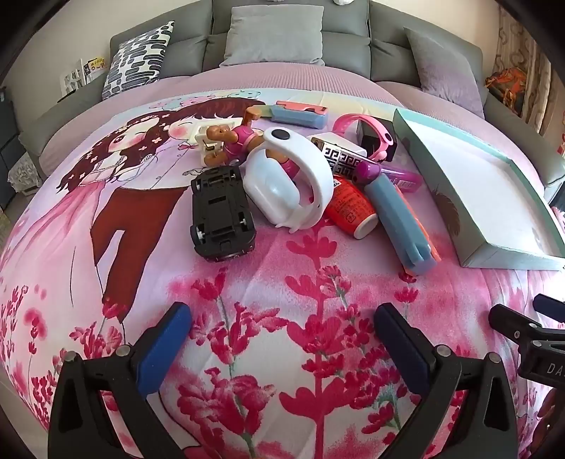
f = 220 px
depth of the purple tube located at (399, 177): 14.8 cm.
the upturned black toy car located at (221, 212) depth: 11.6 cm.
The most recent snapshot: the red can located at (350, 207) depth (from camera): 13.1 cm.
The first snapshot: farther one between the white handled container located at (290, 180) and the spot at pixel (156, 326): The white handled container located at (290, 180).
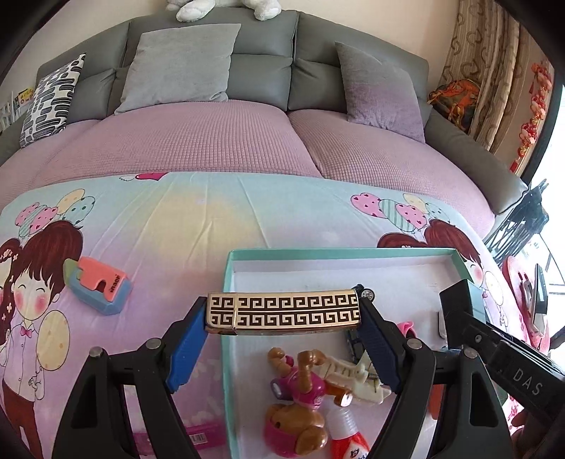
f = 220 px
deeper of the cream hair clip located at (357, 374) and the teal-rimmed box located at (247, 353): The teal-rimmed box.
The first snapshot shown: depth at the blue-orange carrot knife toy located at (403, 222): 11.0 cm.
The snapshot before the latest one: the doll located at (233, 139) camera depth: 14.7 cm.
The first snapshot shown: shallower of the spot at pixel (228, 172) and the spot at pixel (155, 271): The spot at pixel (155, 271).
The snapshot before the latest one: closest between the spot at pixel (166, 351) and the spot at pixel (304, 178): The spot at pixel (166, 351).
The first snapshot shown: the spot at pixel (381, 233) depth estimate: 13.9 cm.
